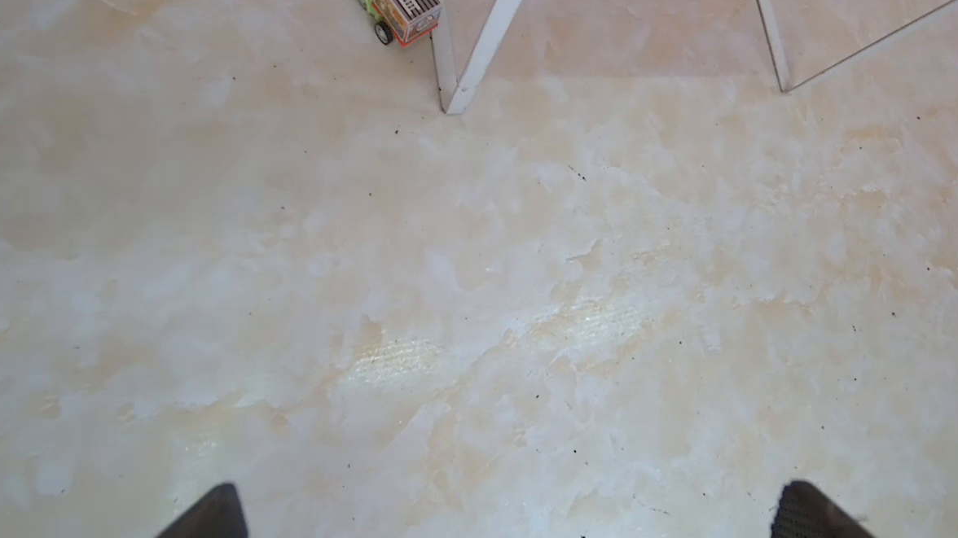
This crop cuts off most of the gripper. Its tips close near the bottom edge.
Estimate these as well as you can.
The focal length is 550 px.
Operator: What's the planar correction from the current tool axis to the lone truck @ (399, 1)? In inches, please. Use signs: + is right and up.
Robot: -2.3, 1.7
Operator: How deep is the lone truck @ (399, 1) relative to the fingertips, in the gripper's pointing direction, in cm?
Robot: 25.2
